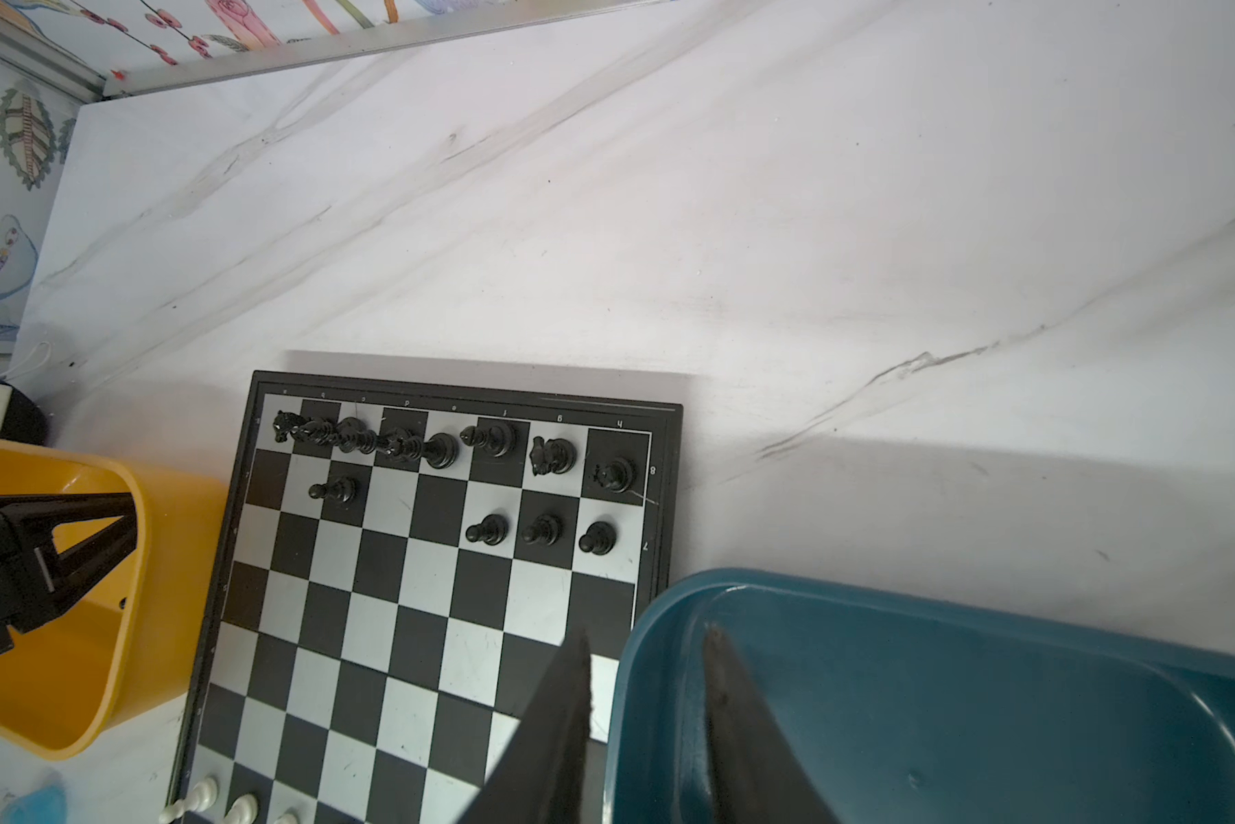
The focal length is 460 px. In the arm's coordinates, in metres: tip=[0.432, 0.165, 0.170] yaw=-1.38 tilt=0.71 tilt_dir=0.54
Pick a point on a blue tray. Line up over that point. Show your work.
Blue tray: pixel (949, 713)
Where the gripper would land: (703, 574)
Error right in the image ≈ 0.096 m
Error up in the image ≈ -0.061 m
Image right, in the arm's axes = (cos(yaw), sin(yaw)) = (cos(-1.38), sin(-1.38)) = (0.190, -0.982)
Image up, in the arm's axes = (-sin(yaw), cos(yaw)) = (0.982, 0.190)
Move = error right × image right + error up × image up = 0.096 × (0.190, -0.982) + (-0.061) × (0.982, 0.190) = (-0.042, -0.106) m
Goal = tip + move = (0.432, 0.165) + (-0.042, -0.106) = (0.390, 0.059) m
Distance to move = √((-0.042)² + (-0.106)²) = 0.114 m
Lined up before moving (within 0.02 m)? 0.114 ≥ 0.02, so no
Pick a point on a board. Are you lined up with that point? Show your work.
Board: pixel (381, 630)
Where the gripper would land: (703, 574)
Error right in the image ≈ -0.197 m
Error up in the image ≈ -0.044 m
Image right, in the arm's axes = (cos(yaw), sin(yaw)) = (cos(-1.38), sin(-1.38)) = (0.190, -0.982)
Image up, in the arm's axes = (-sin(yaw), cos(yaw)) = (0.982, 0.190)
Move = error right × image right + error up × image up = -0.197 × (0.190, -0.982) + (-0.044) × (0.982, 0.190) = (-0.081, 0.185) m
Goal = tip + move = (0.432, 0.165) + (-0.081, 0.185) = (0.351, 0.350) m
Distance to move = √((-0.081)² + 0.185²) = 0.202 m
Lined up (within 0.02 m)? 0.202 ≥ 0.02, so no
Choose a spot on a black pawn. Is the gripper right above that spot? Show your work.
Black pawn: pixel (597, 542)
Where the gripper would land: (703, 574)
Error right in the image ≈ -0.056 m
Error up in the image ≈ 0.007 m
Image right, in the arm's axes = (cos(yaw), sin(yaw)) = (cos(-1.38), sin(-1.38)) = (0.190, -0.982)
Image up, in the arm's axes = (-sin(yaw), cos(yaw)) = (0.982, 0.190)
Move = error right × image right + error up × image up = -0.056 × (0.190, -0.982) + 0.007 × (0.982, 0.190) = (-0.004, 0.056) m
Goal = tip + move = (0.432, 0.165) + (-0.004, 0.056) = (0.428, 0.221) m
Distance to move = √((-0.004)² + 0.056²) = 0.056 m
Lined up (within 0.02 m)? 0.056 ≥ 0.02, so no
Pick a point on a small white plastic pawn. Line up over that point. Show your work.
Small white plastic pawn: pixel (203, 794)
Where the gripper would land: (703, 574)
Error right in the image ≈ -0.319 m
Error up in the image ≈ -0.140 m
Image right, in the arm's axes = (cos(yaw), sin(yaw)) = (cos(-1.38), sin(-1.38)) = (0.190, -0.982)
Image up, in the arm's axes = (-sin(yaw), cos(yaw)) = (0.982, 0.190)
Move = error right × image right + error up × image up = -0.319 × (0.190, -0.982) + (-0.140) × (0.982, 0.190) = (-0.198, 0.287) m
Goal = tip + move = (0.432, 0.165) + (-0.198, 0.287) = (0.234, 0.452) m
Distance to move = √((-0.198)² + 0.287²) = 0.349 m
Lined up before moving (within 0.02 m)? 0.349 ≥ 0.02, so no
